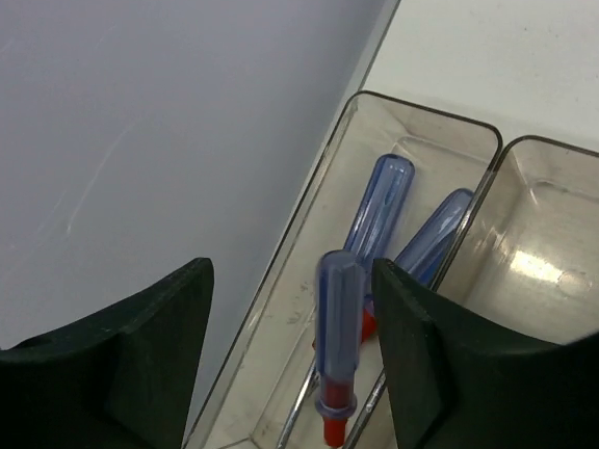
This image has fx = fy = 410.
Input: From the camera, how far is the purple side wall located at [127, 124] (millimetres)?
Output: 218 millimetres
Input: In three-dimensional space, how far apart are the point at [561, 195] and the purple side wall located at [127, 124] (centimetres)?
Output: 22.2 centimetres
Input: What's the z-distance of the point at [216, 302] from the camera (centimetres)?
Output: 31.2 centimetres
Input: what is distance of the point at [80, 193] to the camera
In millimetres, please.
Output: 214 millimetres
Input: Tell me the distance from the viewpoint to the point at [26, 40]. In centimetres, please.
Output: 17.5 centimetres
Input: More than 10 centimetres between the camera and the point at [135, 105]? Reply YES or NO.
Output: YES
